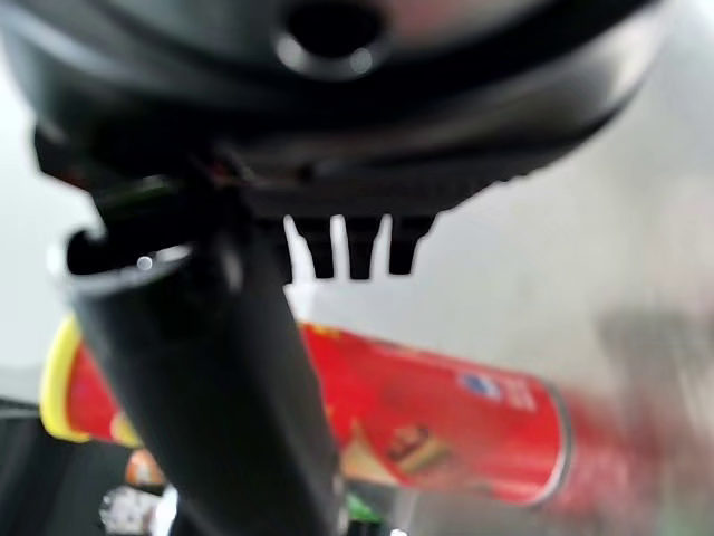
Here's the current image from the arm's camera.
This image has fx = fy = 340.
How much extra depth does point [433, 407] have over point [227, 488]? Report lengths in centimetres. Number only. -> 7.3
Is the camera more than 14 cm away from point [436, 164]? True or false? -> False
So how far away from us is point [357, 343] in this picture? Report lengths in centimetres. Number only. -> 16.1
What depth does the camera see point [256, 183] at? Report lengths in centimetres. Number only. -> 6.2
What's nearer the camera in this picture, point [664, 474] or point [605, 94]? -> point [605, 94]
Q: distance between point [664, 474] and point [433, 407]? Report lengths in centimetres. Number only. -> 8.5
